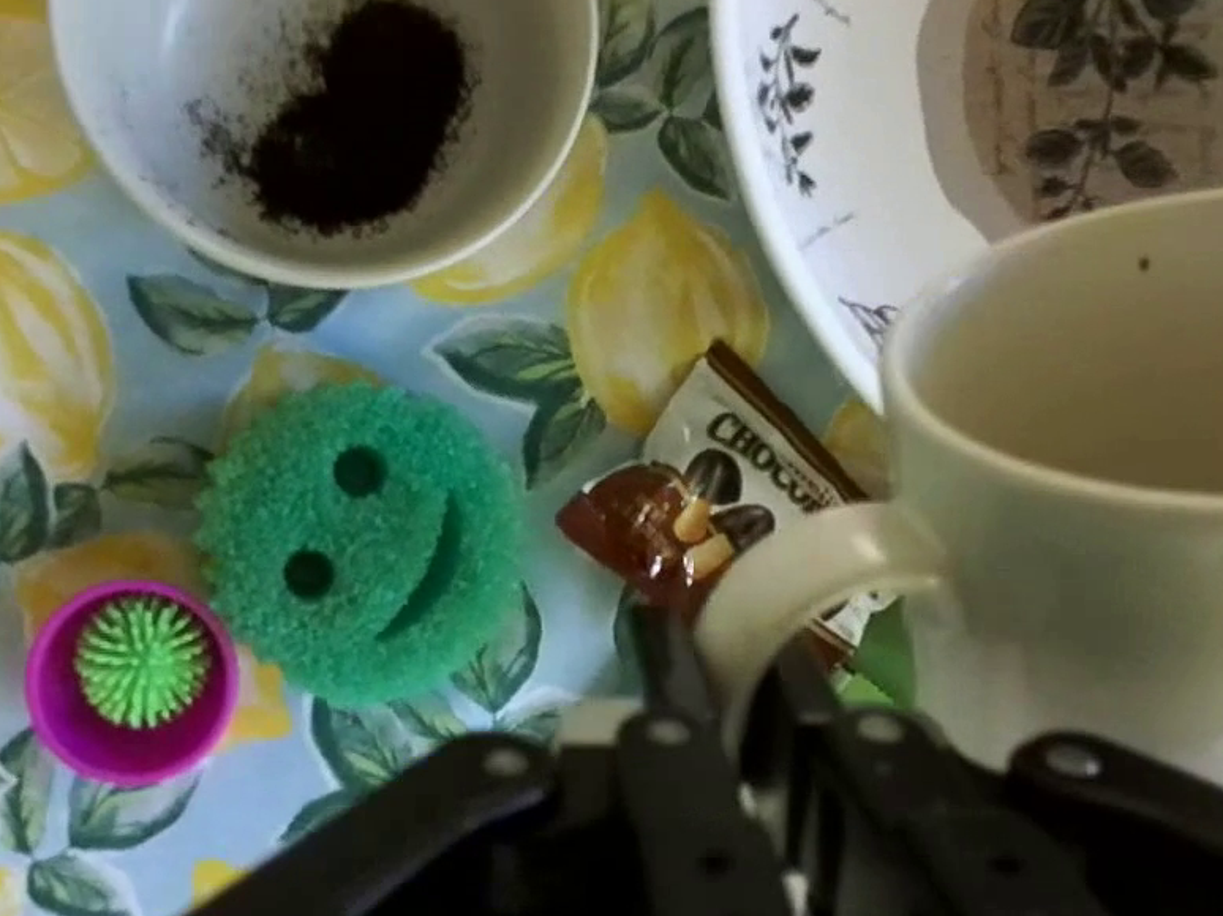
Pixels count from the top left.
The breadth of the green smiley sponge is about four inches.
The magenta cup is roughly two inches across.
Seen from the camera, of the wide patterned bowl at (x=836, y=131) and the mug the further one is the wide patterned bowl.
